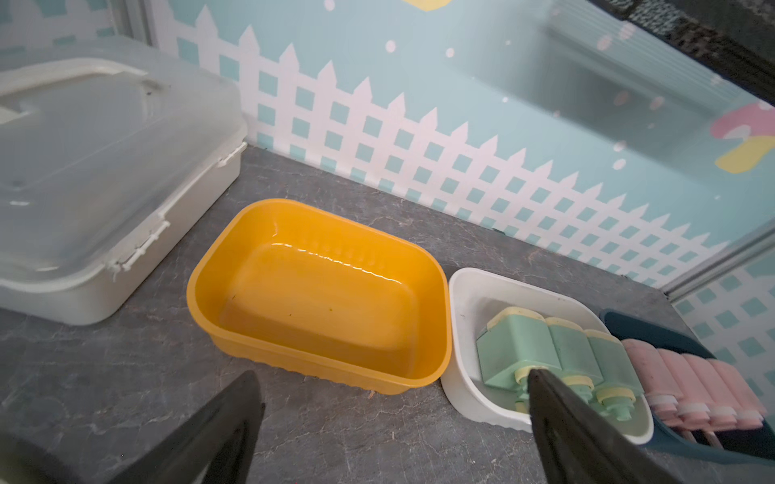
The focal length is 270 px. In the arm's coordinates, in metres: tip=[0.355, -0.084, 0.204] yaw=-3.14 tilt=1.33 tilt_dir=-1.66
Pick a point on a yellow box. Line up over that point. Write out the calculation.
Yellow box: pixel (316, 296)
Spot straight below the gripper: (309, 483)
Offset right in the image ≈ -0.028 m (measured parallel to the ground, though from here the point appears right of the landing spot)
Offset up in the image ≈ 0.158 m
Image right, in the arm's axes = (cos(yaw), sin(yaw)) = (cos(-3.14), sin(-3.14)) = (-1.000, -0.002)
Image up, in the arm's axes = (-sin(yaw), cos(yaw)) = (0.002, -1.000)
Move = offset right × image right + offset up × image up = -0.028 × (-1.000, -0.002) + 0.158 × (0.002, -1.000) = (0.028, -0.158) m
Target = tip + move = (0.355, -0.084) + (0.028, -0.158) = (0.383, -0.242) m
Distance to move = √(0.028² + (-0.158)²) = 0.160 m
Already lined up (within 0.02 m)? 0.160 ≥ 0.02, so no
